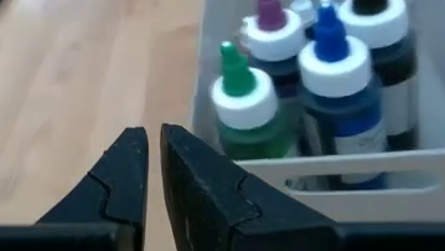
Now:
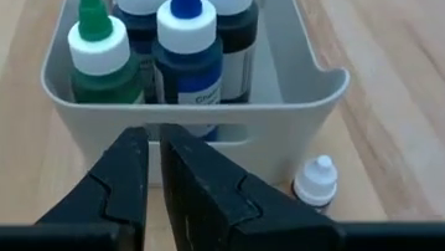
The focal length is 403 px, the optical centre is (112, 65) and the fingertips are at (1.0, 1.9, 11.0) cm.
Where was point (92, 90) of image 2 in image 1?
[242, 143]
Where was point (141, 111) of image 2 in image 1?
[300, 164]
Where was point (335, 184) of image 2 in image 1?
out of view
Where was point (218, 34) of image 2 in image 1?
[373, 70]
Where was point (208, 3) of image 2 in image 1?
[356, 39]
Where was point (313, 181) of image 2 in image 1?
out of view
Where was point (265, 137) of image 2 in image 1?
out of view
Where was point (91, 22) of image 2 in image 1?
[234, 79]
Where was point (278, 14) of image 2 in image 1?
[442, 34]
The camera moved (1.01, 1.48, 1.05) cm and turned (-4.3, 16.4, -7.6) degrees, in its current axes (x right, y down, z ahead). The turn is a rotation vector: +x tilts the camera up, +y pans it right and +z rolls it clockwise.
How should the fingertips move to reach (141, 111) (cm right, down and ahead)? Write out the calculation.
In image 1: (300, 164)
Lens distortion: small
Corrected for the turn = (300, 164) rotated by (4.3, -16.4, 7.6) degrees = (160, 140)
Parallax in y = 140 - 111 = 29 px
Pixels from centre = 140 - 65 = 75 px
Depth = (focal length × move down - pixels from centre × move ahead) / parallax = (403 × 1.48 - 75 × 1.05) / 29 = (596.44 - 78.75) / 29 = 517.69 / 29 = 17.9 cm
Right of the camera = (x - centre x) × depth / focal length = (141 - 112) × 17.9 / 403 = 1.3 cm
Down from the camera = (y - centre y) × depth / focal length = (111 - 65) × 17.9 / 403 = 2.0 cm
From the fingertips = (right, down, depth) - fingertips = (1.3, 2.0, 17.9) - (1.0, 1.9, 11.0) = (0.3, 0.1, 6.9) cm
Between the fingers? no
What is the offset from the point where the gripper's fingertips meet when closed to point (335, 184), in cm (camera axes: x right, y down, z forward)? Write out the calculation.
In image 1: out of view, so can't triangulate
Estimated depth ≈ 18.5 cm
Right of the camera = (x - centre x) × depth / focal length = (335 - 112) × 18.5 / 403 = 10.2 cm
Down from the camera = (y - centre y) × depth / focal length = (184 - 65) × 18.5 / 403 = 5.5 cm
From the fingertips = (right, down, depth) - fingertips = (10.2, 5.5, 18.5) - (1.0, 1.9, 11.0) = (9.2, 3.6, 7.5) cm
Between the fingers? no
